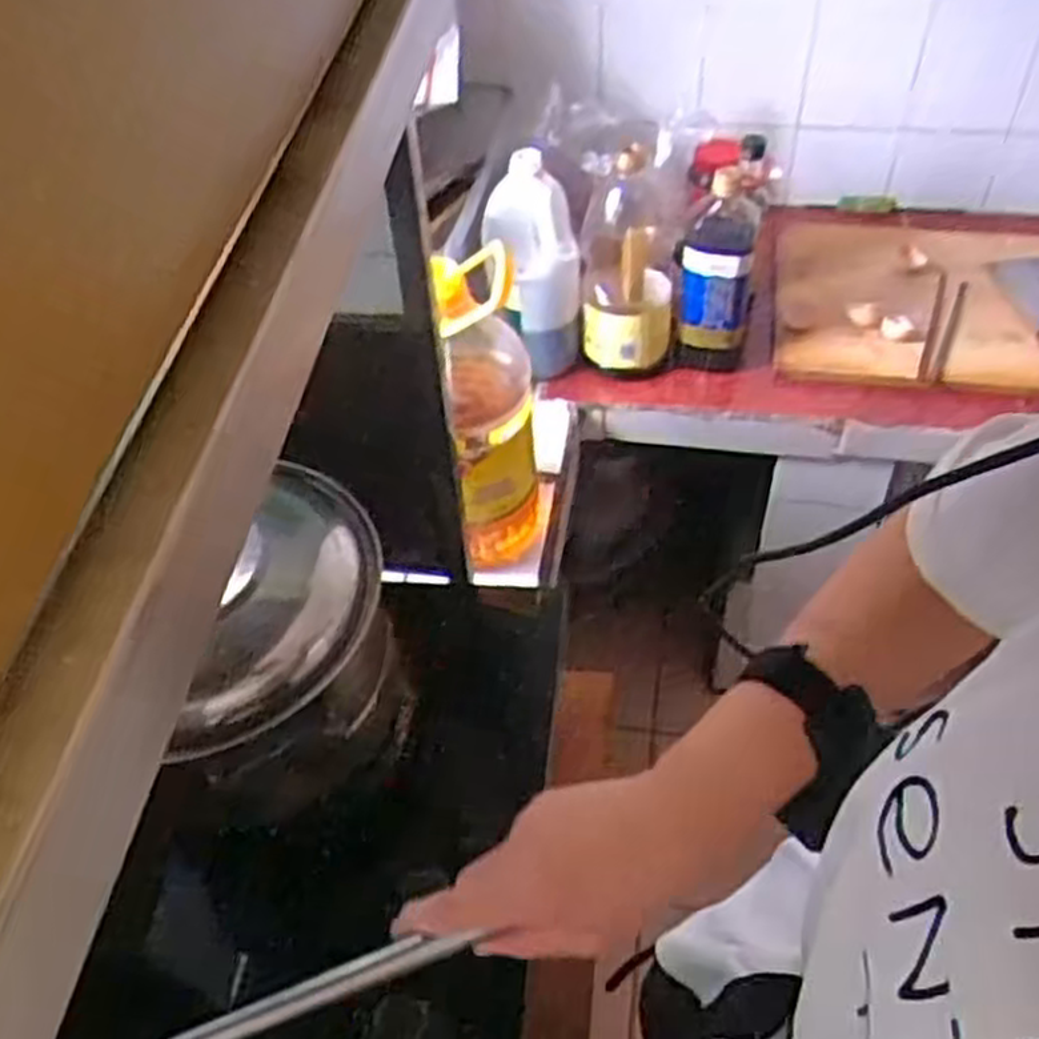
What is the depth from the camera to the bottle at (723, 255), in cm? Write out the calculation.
Opposite edges: (727, 166), (703, 368)
Physical span across the line of sight ≈ 23.6 cm
Span in pixels = √((727 - 703)² + (368 - 166)²) = 203 px
Focal length ≈ 990 px
Depth = focal length · physical span / span in pixels = 990 · 23.6 / 203 = 115.1 cm
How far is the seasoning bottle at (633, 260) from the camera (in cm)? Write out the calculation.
Opposite edges: (627, 145), (627, 375)
Physical span across the line of sight ≈ 26.7 cm
Span in pixels = 375 - 145 = 230 px
Depth = focal length · physical span / span in pixels = 990 · 26.7 / 230 = 114.9 cm
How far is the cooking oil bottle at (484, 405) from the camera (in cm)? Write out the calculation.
Opposite edges: (473, 253), (515, 563)
Physical span across the line of sight ≈ 30.7 cm
Span in pixels = √((515 - 473)² + (563 - 253)²) = 313 px
Depth = focal length · physical span / span in pixels = 990 · 30.7 / 313 = 97.1 cm
